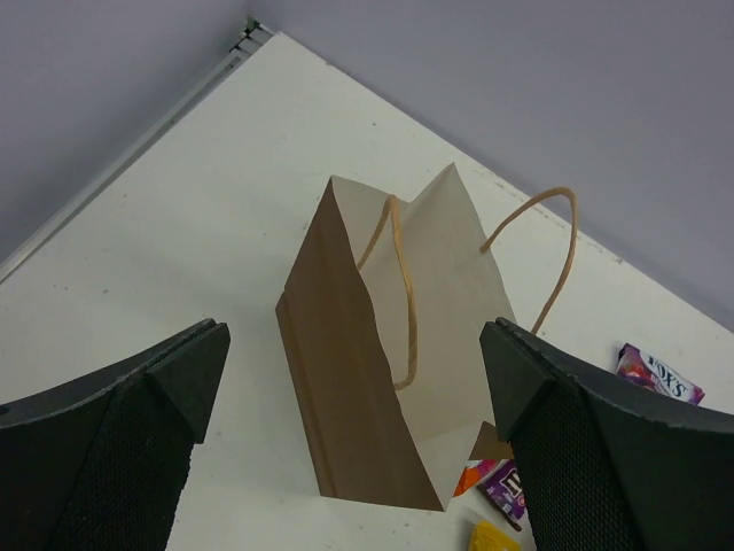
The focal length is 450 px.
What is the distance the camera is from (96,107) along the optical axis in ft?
1.619

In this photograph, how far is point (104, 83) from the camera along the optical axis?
19.19 inches

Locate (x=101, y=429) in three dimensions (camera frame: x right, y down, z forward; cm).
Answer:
(-5.1, 2.8, 8.2)

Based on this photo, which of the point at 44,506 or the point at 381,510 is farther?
the point at 381,510

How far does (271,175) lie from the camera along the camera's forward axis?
1.921 ft

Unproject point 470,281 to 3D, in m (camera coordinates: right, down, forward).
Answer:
(0.066, 0.002, 0.306)

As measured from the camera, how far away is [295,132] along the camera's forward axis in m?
0.624

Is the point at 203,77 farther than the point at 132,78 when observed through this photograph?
Yes

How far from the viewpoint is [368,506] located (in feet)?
1.531

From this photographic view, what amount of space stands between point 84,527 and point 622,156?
69.3cm

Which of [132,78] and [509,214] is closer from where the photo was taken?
[132,78]

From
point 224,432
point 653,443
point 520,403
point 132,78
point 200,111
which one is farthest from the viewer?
point 200,111

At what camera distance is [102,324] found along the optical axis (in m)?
0.456

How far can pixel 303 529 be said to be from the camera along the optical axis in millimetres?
441

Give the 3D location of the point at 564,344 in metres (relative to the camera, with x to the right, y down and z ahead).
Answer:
(0.268, 0.093, 0.625)

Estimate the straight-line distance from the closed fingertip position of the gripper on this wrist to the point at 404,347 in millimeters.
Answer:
121

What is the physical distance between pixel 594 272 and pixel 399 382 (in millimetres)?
555

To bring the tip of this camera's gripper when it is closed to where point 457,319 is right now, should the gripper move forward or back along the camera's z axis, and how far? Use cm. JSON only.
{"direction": "forward", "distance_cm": 14.6}

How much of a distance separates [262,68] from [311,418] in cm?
50.3

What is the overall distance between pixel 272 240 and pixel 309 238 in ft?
0.685

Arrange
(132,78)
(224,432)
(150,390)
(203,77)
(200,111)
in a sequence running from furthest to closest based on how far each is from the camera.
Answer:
1. (203,77)
2. (200,111)
3. (132,78)
4. (224,432)
5. (150,390)

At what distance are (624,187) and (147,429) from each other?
0.706 m

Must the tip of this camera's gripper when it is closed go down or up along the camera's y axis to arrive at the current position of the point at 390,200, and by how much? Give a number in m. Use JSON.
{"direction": "up", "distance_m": 0.060}

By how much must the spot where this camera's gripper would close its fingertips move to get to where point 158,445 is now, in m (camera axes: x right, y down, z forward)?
(-0.043, 0.015, -0.044)

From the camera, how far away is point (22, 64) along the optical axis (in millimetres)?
388

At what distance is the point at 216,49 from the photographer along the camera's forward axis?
2.151ft

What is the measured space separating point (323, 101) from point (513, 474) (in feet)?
1.840
